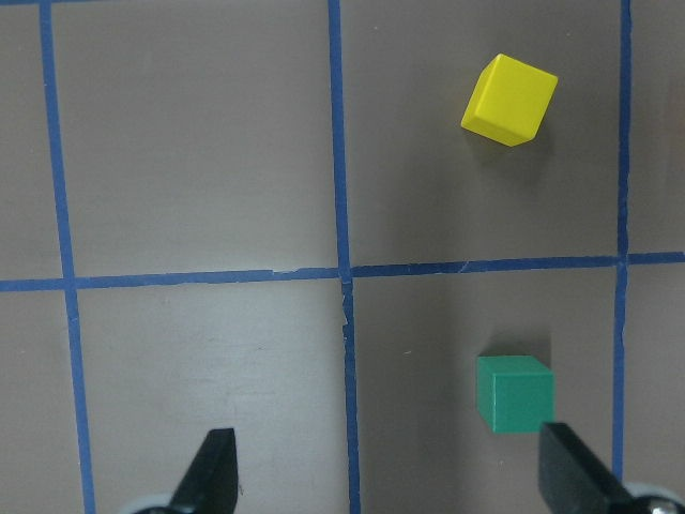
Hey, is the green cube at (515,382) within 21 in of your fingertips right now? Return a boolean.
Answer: true
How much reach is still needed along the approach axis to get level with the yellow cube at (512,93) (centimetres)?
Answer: 22
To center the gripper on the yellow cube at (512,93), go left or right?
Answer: right
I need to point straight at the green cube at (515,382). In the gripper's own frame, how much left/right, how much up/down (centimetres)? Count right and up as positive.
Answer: [12, -7]
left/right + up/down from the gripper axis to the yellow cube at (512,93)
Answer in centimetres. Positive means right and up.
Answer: [11, 16]
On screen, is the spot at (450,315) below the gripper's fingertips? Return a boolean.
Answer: false
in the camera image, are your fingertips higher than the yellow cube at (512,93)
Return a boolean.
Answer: false
